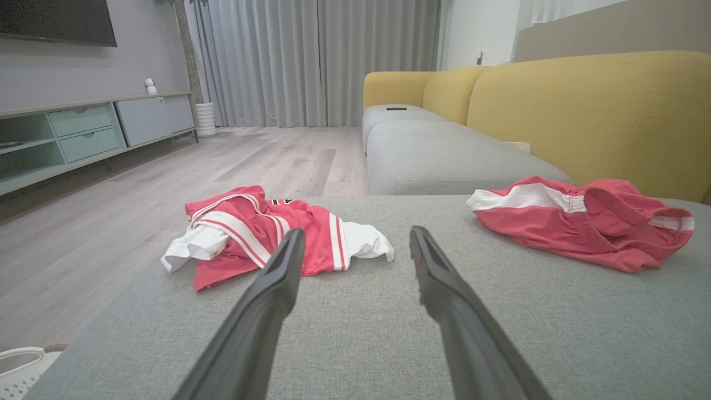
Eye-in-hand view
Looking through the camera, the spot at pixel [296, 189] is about 1.6m away.
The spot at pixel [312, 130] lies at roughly 3.5m from the camera.
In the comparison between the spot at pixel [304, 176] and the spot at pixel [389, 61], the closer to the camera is the spot at pixel [304, 176].
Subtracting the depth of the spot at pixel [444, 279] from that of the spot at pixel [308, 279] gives 0.2m.
